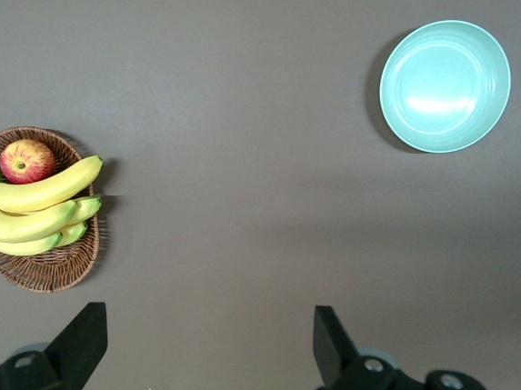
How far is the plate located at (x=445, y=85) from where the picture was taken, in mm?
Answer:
555 millimetres
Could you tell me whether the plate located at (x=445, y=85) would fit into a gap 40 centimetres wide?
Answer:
yep
